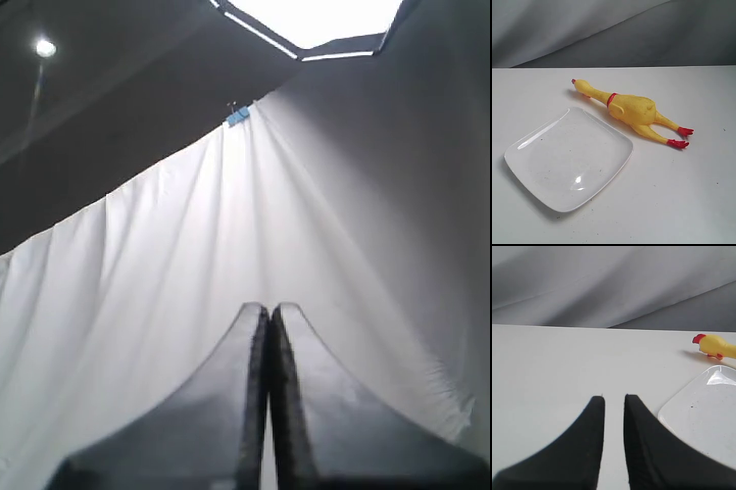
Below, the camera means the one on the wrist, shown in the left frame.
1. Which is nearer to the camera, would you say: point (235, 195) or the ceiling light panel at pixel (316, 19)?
the ceiling light panel at pixel (316, 19)
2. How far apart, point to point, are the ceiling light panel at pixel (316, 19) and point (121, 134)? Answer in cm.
roughly 159.9 centimeters
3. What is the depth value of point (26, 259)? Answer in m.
roughly 1.063 meters
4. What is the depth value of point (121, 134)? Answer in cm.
roughly 218.7 centimeters
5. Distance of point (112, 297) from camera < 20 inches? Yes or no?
no
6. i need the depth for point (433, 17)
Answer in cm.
roughly 92.6 centimeters
